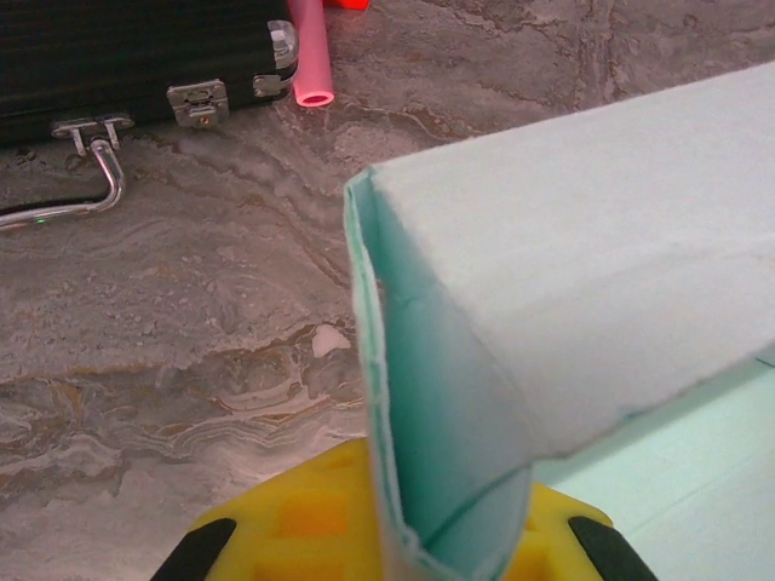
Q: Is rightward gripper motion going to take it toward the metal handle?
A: no
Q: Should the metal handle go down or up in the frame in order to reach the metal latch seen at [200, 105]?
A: up
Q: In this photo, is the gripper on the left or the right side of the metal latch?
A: right
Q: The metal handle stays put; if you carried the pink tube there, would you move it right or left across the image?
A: left
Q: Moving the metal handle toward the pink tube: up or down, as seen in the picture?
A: up
